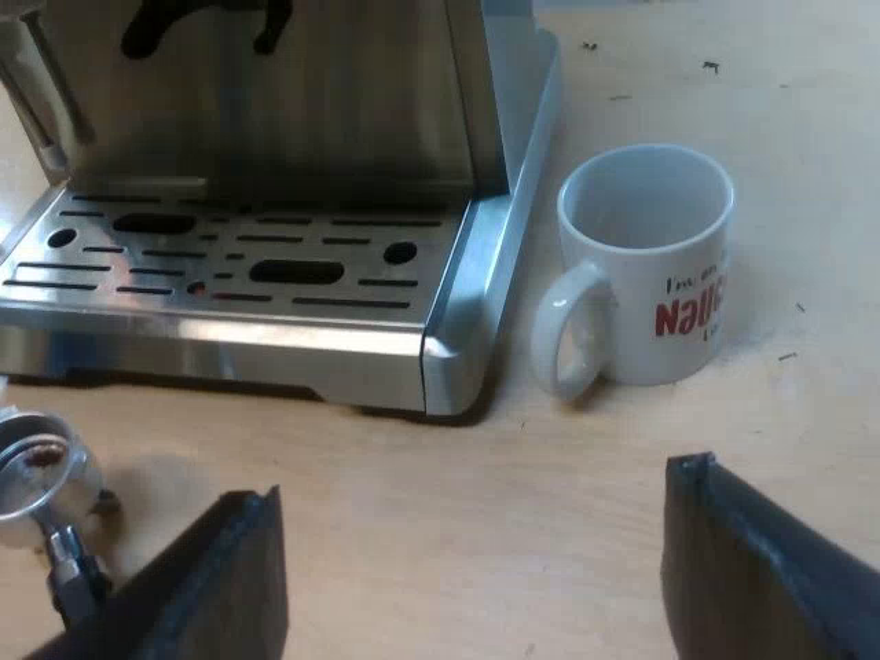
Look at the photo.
Estimate the physical length of the white mug from the picture. Report lengths in millimeters.
123
What depth does the camera see the white mug at? Report lengths in millimeters.
382
